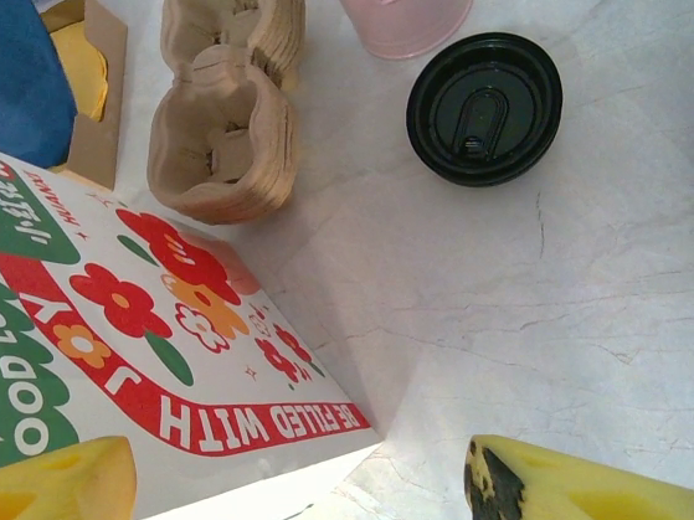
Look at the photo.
Query: Which of the black lid or the translucent pink cup sits with a smaller gap to the image's lower border?
Result: the black lid
Query: If this photo were flipped upside down, would the translucent pink cup appear below the black lid?
Result: yes
